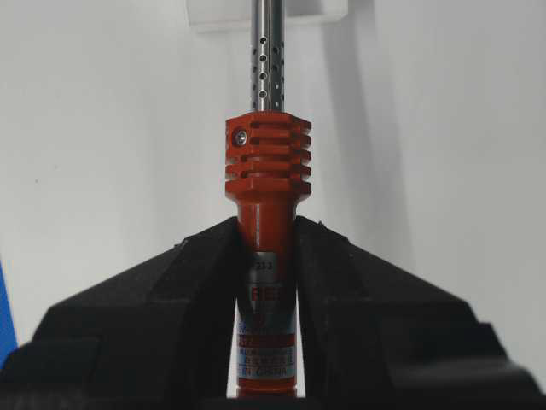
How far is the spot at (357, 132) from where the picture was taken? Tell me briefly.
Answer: 21.2cm from the camera.
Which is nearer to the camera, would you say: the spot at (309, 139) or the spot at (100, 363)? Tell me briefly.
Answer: the spot at (100, 363)
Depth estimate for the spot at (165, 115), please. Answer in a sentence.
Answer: The camera is 20.6cm from the spot at (165, 115).
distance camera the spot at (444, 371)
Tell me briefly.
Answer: Roughly 6.8cm.
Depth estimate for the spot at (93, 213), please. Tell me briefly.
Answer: Around 21.0cm.
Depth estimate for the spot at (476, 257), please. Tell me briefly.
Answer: Estimated at 22.3cm.
